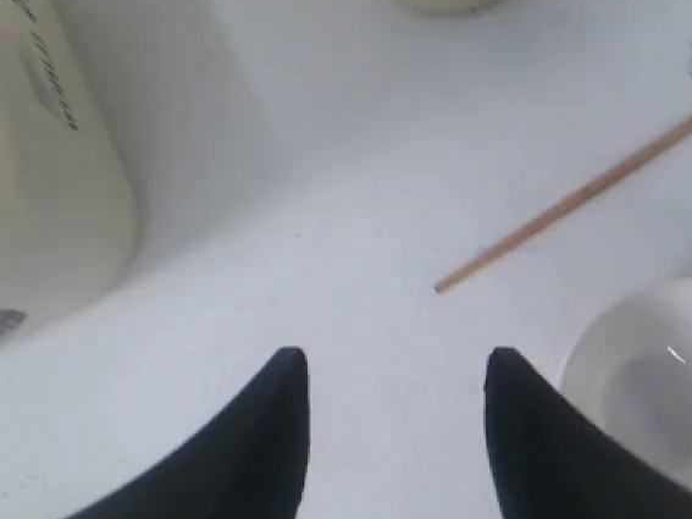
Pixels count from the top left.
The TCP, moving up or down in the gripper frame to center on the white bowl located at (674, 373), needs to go 3.4 inches down.
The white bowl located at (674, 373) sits 8.1 inches from the gripper's fingertips.
